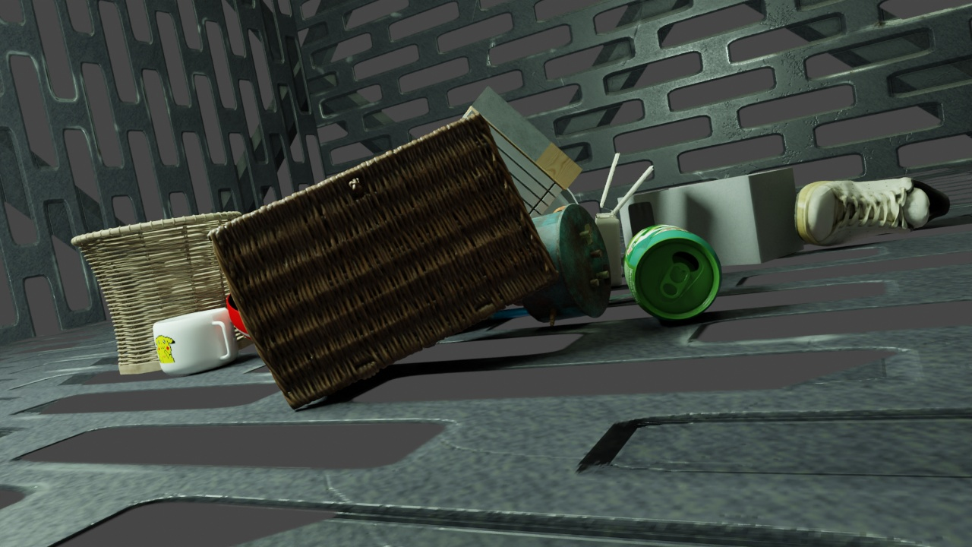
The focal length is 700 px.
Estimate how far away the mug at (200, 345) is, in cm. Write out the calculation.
Edge pixels: (156, 351), (235, 333)
Actual size ≈ 10.2 cm
Size in the image = √((235 − 156)² + (351 − 333)²) = 81 px
Distance from the camera = focal length × actual size / size in the image = 700 × 10.2 / 81 = 88.1 cm
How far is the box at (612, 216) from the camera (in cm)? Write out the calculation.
Edge pixels: (650, 165), (619, 286)
Actual size ≈ 17.6 cm
Size in the image = √((650 − 619)² + (286 − 165)²) = 125 px
Distance from the camera = focal length × actual size / size in the image = 700 × 17.6 / 125 = 98.6 cm
